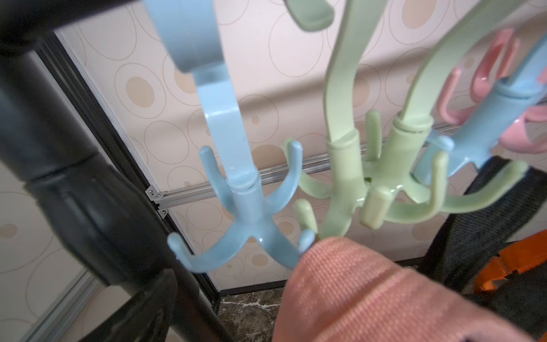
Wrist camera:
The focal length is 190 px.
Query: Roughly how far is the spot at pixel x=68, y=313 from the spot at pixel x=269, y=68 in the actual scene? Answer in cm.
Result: ~51.1 cm
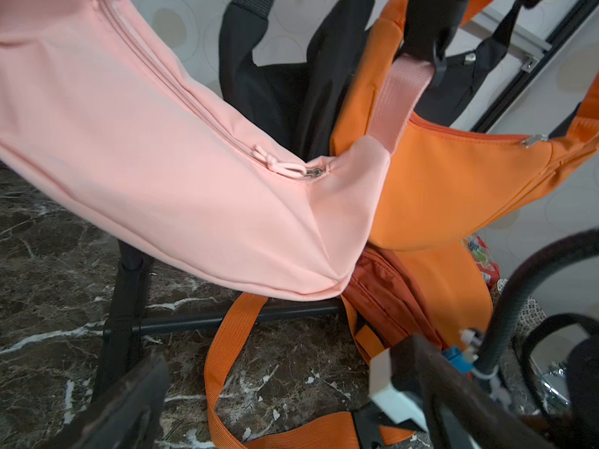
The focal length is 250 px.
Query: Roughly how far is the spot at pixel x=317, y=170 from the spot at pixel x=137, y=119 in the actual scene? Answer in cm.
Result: ~15.0 cm
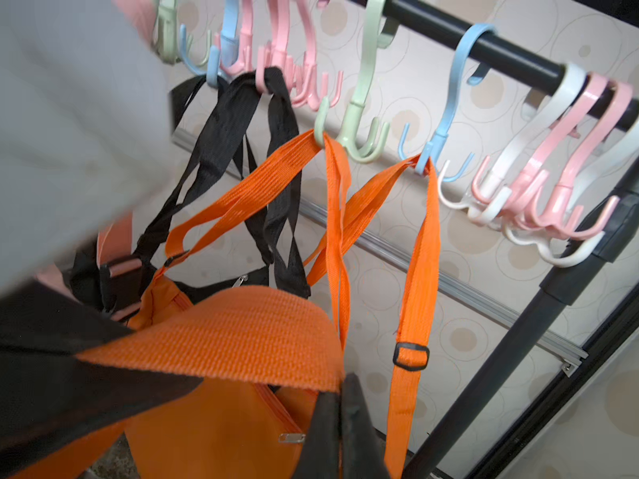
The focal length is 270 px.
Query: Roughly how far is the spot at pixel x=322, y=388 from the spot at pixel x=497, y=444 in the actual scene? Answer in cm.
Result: ~82.2 cm
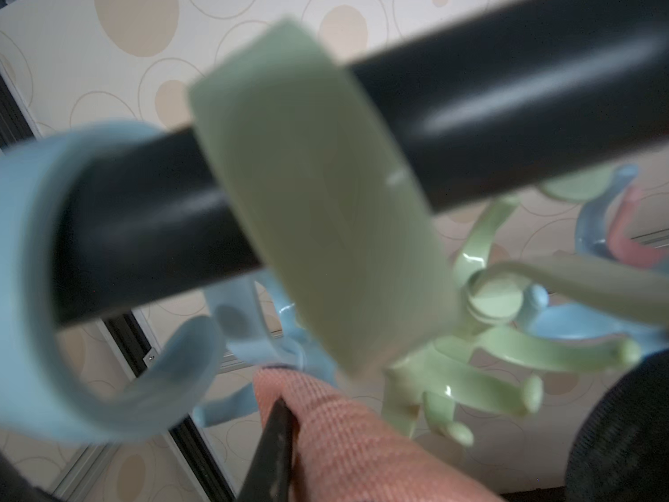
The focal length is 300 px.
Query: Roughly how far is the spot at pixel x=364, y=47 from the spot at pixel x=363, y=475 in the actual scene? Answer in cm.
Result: ~39.3 cm
